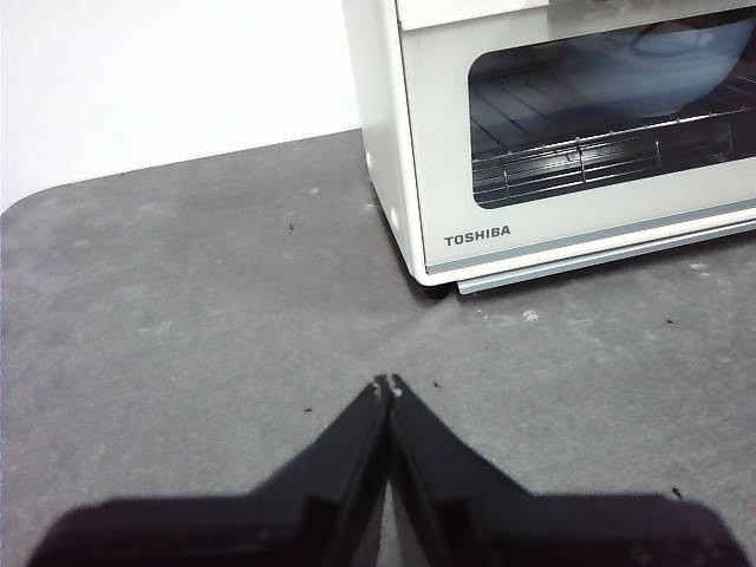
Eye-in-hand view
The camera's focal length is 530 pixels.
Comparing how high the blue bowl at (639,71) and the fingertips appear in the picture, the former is higher.
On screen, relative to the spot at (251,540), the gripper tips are higher.
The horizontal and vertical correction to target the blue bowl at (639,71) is 13.8 centimeters right and 7.7 centimeters up.
